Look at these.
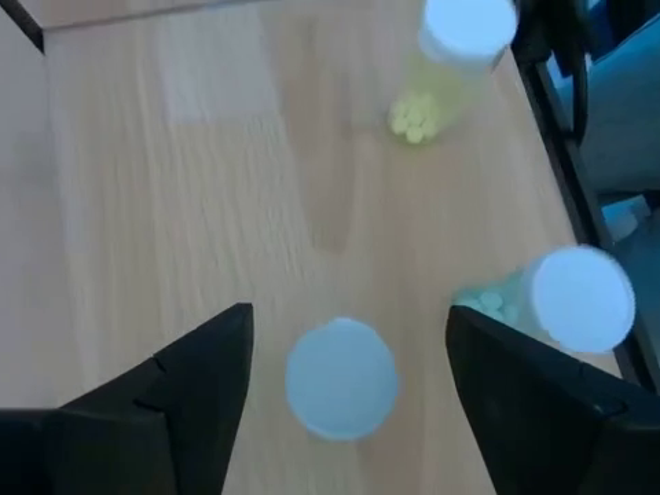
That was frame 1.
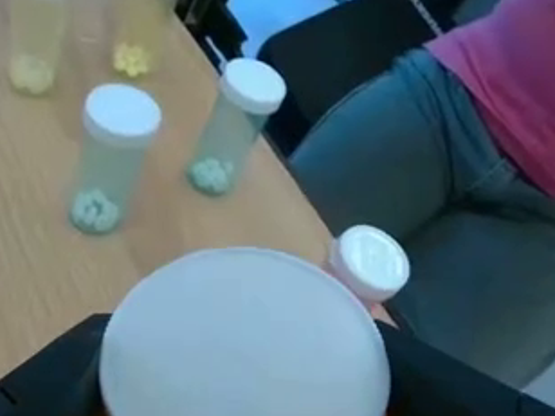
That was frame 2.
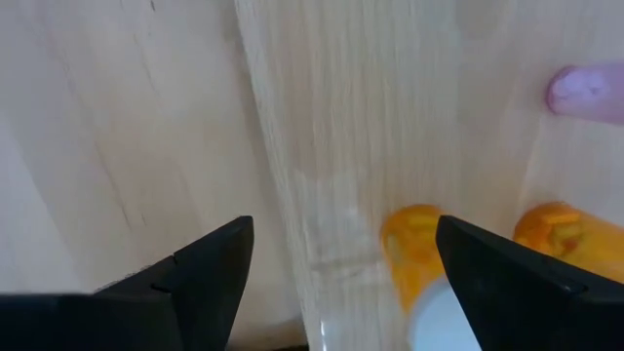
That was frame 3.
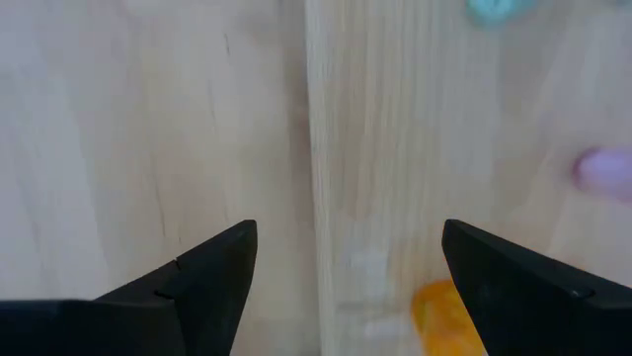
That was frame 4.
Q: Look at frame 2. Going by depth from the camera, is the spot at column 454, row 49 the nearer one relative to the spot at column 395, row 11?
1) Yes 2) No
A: 1) Yes
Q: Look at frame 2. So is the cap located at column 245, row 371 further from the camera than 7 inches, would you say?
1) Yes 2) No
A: 2) No
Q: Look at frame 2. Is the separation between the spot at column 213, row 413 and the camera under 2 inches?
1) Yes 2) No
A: 2) No
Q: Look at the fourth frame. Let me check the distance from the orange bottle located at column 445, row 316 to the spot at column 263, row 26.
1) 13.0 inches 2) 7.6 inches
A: 2) 7.6 inches
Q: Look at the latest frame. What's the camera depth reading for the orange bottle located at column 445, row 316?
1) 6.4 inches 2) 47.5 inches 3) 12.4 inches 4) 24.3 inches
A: 1) 6.4 inches
